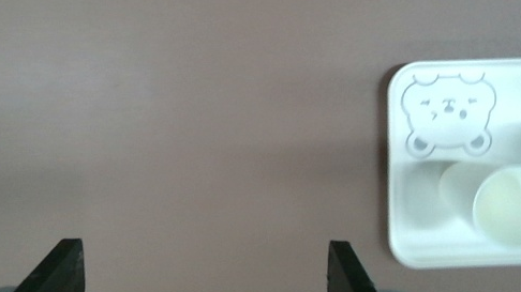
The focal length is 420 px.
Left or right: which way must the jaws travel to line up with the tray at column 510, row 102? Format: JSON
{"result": "right"}
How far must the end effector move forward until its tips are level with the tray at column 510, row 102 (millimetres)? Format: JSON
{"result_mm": 286}
